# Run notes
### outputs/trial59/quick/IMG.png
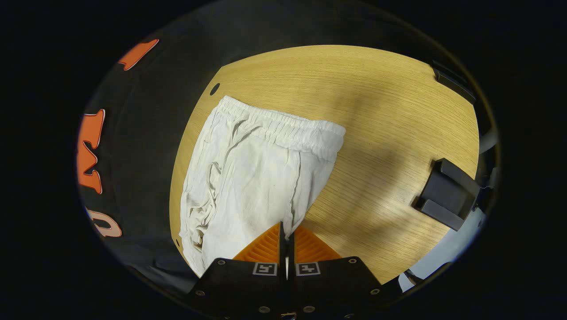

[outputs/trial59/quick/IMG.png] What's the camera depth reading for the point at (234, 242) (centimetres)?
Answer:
~19.3 centimetres.
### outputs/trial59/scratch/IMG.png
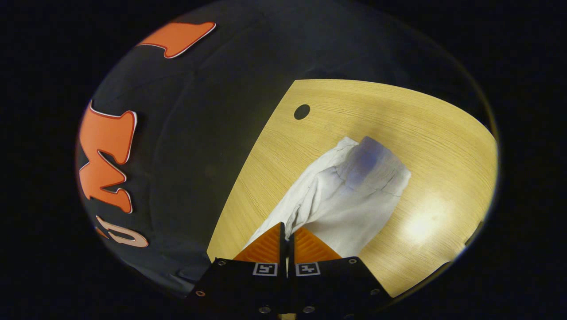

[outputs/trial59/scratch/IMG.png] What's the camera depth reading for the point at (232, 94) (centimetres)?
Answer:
~36.6 centimetres.
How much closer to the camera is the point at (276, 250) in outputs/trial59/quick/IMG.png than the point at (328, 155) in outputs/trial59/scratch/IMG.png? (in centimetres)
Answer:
18.5 centimetres.
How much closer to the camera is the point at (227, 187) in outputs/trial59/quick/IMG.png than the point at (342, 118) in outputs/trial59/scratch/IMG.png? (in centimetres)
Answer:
6.5 centimetres.
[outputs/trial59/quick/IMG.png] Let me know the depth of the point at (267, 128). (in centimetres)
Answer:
~20.3 centimetres.
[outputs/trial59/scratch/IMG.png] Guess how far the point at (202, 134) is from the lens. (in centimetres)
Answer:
~36.2 centimetres.
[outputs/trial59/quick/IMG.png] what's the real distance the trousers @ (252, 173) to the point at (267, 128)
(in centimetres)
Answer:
~7.8 centimetres.
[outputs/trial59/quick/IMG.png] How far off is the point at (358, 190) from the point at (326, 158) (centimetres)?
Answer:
~5.4 centimetres.
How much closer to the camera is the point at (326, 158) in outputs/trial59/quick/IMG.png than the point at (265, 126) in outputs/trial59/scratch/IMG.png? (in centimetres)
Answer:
36.1 centimetres.
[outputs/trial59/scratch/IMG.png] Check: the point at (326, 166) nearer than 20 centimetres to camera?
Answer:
No.
